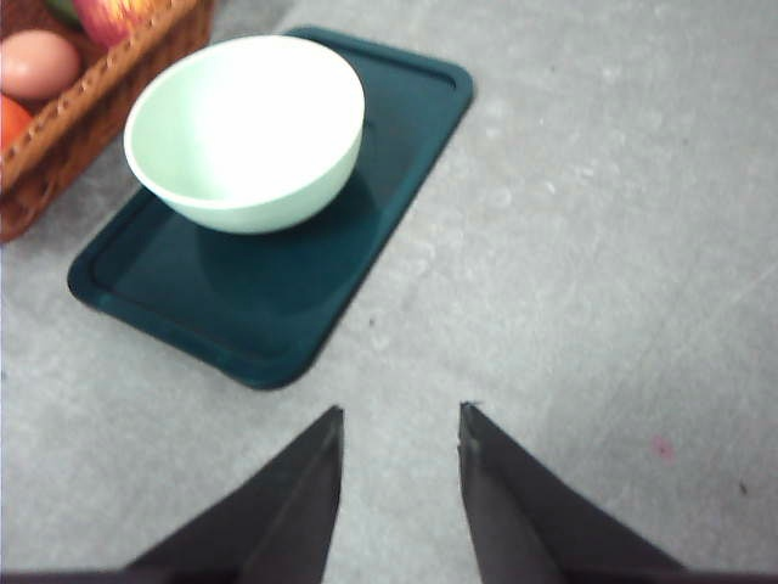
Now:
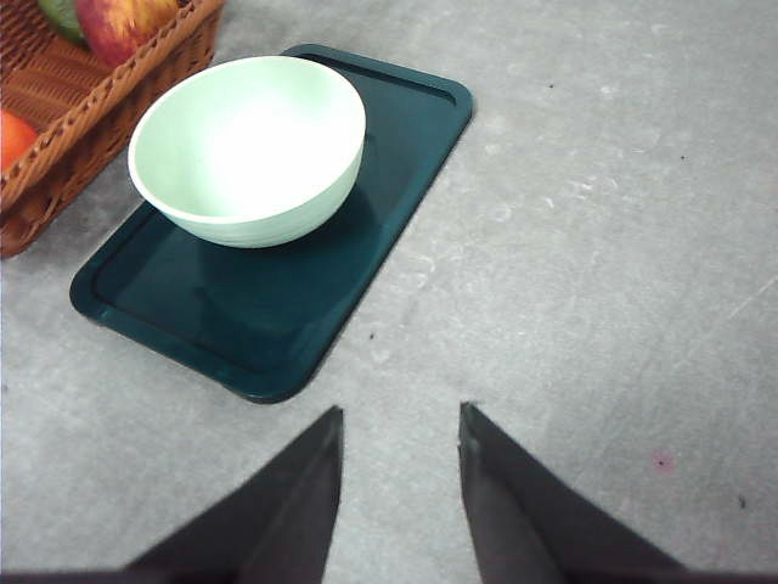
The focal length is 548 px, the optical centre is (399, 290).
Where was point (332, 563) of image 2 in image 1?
[333, 551]
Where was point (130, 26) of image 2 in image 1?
[125, 6]
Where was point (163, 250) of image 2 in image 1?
[161, 236]
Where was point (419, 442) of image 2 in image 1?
[420, 428]
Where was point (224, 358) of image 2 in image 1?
[223, 345]
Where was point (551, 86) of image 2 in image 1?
[552, 69]
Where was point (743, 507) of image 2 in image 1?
[744, 495]
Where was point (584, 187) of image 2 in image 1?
[585, 172]
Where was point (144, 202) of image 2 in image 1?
[141, 188]
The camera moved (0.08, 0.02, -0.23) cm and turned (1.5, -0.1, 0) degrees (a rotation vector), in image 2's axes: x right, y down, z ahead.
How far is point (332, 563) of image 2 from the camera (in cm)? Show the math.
In image 1: (333, 551)
Lens distortion: small
Corrected for the turn = (333, 551) rotated by (-1.5, 0.1, 0) degrees = (333, 569)
Parallax in y = 569 - 563 = 6 px, too small to triangulate
Estimated depth ~ 25.1 cm
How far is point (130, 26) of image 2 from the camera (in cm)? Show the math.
In image 1: (125, 6)
Lens distortion: small
Corrected for the turn = (125, 6) rotated by (-1.5, 0.1, 0) degrees = (130, 24)
Parallax in y = 24 - 26 = -2 px, too small to triangulate
Estimated depth ~ 37.5 cm
